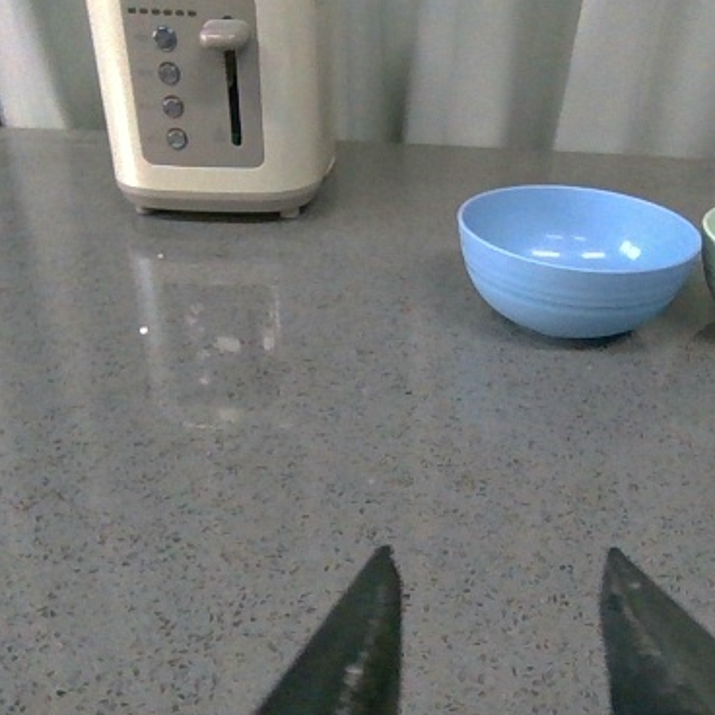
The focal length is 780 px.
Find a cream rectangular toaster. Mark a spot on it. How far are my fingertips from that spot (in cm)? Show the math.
Where the fingertips would meet: at (485, 575), depth ~ 10.2 cm
Cream rectangular toaster: at (208, 26), depth ~ 47.9 cm
Ahead = object depth - fingertip depth = 47.9 - 10.2 = 37.7 cm
Right of the fingertips ~ -13.9 cm
Down from the fingertips ~ -26.2 cm
Distance = sqrt(ahead**2 + right**2 + down**2) = sqrt(37.7**2 + (-13.9)**2 + (-26.2)**2) = 48.0 cm
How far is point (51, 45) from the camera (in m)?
0.741
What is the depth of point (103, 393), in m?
0.370
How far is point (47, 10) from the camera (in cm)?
72.6
